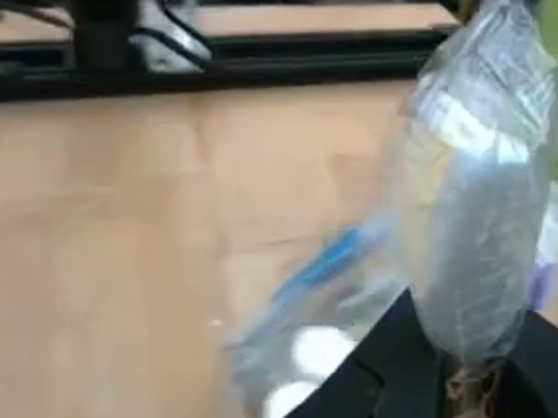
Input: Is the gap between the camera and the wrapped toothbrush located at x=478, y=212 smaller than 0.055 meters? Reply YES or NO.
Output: NO
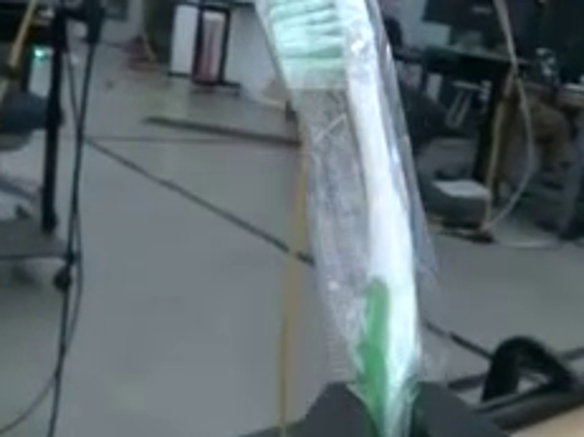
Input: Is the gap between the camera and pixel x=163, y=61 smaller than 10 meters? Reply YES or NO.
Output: YES
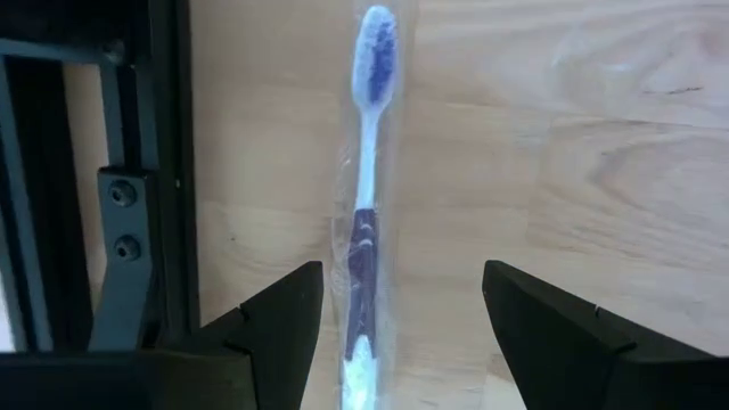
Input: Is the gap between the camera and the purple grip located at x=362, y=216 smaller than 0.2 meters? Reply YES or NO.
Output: YES
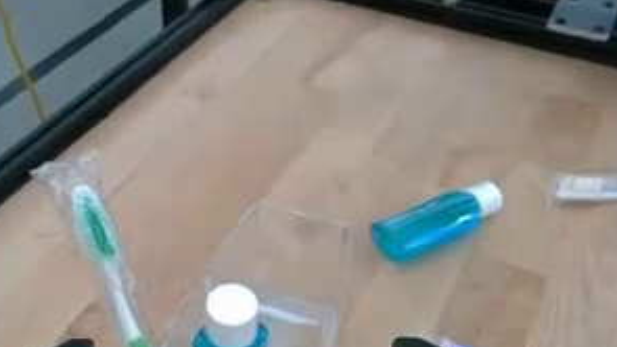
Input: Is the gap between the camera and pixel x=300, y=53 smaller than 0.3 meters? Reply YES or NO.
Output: NO
